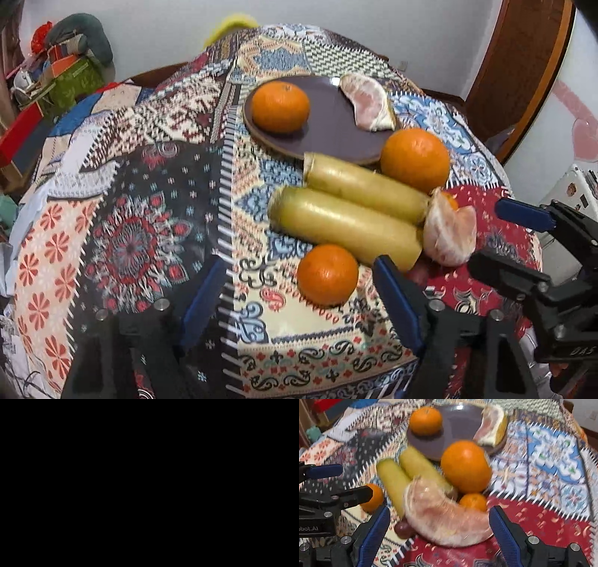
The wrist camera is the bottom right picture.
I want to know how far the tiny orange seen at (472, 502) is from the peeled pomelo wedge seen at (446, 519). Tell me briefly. My estimate is 39 mm.
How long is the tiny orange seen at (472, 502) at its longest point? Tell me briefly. It's 30 mm long.
